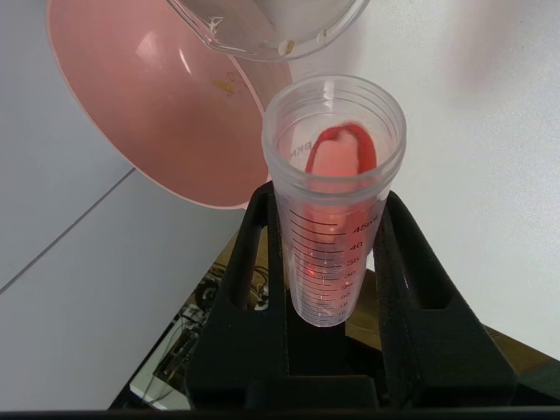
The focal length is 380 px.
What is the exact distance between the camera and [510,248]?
25.9cm

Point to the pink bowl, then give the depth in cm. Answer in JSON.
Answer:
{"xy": [158, 111], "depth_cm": 27.7}

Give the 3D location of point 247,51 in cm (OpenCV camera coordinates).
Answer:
(-1.0, -5.1, 12.0)

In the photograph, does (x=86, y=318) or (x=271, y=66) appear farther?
(x=86, y=318)

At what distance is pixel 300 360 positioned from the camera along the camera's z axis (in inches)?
43.27

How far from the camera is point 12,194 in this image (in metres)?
0.311

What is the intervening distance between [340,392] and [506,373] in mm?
29

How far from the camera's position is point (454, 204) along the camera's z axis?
10.10 inches

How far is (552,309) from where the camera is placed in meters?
0.283

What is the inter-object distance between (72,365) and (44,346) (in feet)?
0.240

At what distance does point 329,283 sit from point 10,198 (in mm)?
300

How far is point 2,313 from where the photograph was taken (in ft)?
1.150

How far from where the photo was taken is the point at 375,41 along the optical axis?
203mm

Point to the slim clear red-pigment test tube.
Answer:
[333, 192]

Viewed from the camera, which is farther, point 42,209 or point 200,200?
point 42,209

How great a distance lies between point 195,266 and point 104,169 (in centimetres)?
35.6

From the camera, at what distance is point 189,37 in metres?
0.248

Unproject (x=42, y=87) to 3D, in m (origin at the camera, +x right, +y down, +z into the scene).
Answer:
(-0.183, -0.094, 0.295)
